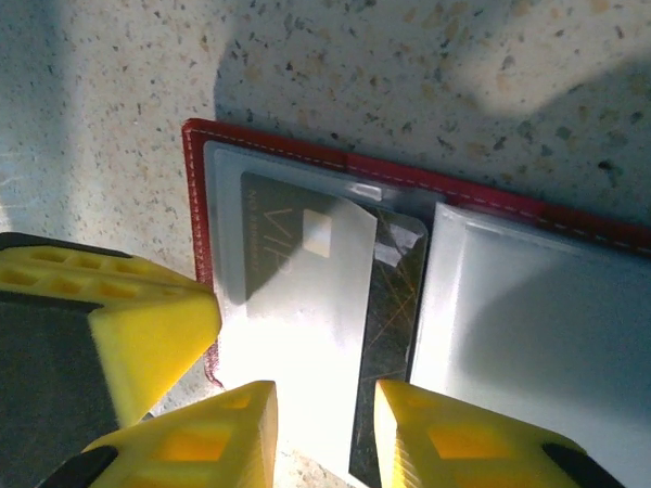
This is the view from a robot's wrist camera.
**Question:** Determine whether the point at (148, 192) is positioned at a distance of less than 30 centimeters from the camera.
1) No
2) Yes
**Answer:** 2) Yes

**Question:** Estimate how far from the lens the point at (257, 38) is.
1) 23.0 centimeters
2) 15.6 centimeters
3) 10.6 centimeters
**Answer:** 3) 10.6 centimeters

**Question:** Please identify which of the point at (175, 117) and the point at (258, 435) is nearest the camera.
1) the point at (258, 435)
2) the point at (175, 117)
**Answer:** 1) the point at (258, 435)

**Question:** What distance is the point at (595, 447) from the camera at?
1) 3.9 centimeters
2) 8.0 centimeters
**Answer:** 2) 8.0 centimeters

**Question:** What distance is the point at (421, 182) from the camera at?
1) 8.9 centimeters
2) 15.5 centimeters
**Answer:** 1) 8.9 centimeters

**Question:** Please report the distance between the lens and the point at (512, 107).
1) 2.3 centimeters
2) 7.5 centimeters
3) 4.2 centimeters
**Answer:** 2) 7.5 centimeters

